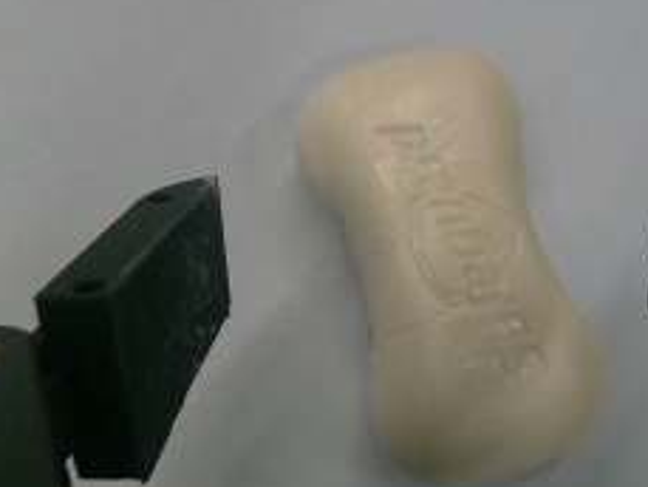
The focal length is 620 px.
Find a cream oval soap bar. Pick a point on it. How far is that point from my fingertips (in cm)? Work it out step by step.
Where the fingertips would meet: pixel (429, 205), depth ≈ 10.8 cm
Cream oval soap bar: pixel (488, 346), depth ≈ 12.0 cm
Forward = object depth - fingertip depth = 12.0 - 10.8 = 1.2 cm
Right of the fingertips ≈ 1.2 cm
Down from the fingertips ≈ 2.7 cm
Distance = sqrt(forward^2 + right^2 + down^2) = sqrt(1.2^2 + 1.2^2 + 2.7^2) = 3.2 cm
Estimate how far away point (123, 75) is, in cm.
15.7
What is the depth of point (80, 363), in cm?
7.3
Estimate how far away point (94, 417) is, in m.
0.075
